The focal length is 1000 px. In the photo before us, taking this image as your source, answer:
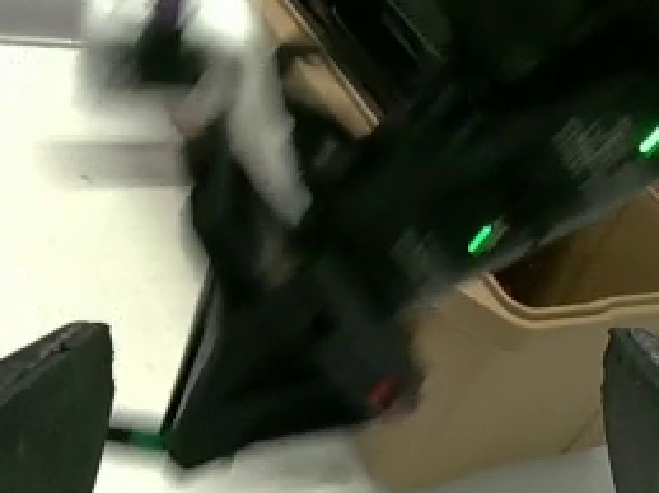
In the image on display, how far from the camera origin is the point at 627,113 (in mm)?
282

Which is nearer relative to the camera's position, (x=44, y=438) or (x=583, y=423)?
(x=44, y=438)

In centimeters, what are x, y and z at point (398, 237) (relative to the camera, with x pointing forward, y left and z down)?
(29.7, -2.1, -0.3)

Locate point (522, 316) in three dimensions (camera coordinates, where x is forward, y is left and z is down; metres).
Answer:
(0.475, -0.093, 0.033)

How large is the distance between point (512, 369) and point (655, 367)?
41.1 cm

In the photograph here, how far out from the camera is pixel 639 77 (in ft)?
0.92

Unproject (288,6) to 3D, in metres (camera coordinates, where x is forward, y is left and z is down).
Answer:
(0.635, 0.025, -0.153)

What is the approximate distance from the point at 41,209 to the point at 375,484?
0.29m

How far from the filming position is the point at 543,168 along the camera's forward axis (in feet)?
0.95

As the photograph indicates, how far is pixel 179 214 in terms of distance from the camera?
726 millimetres

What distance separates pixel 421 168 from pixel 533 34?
53 millimetres

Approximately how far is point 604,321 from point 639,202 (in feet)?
0.62

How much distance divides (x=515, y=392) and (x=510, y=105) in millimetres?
293

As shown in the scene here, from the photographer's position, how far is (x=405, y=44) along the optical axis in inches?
27.06

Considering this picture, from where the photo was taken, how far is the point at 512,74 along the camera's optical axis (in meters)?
0.28

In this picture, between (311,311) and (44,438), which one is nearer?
(44,438)

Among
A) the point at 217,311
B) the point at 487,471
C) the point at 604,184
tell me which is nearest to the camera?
the point at 604,184

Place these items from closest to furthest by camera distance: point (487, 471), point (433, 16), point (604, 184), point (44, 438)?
point (44, 438), point (433, 16), point (604, 184), point (487, 471)

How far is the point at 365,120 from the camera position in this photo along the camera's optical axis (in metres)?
0.57

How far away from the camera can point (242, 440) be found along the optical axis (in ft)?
1.17

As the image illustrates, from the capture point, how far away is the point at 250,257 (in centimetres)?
29.2

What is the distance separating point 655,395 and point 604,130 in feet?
0.58

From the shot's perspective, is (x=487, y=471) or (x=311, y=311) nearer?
(x=311, y=311)
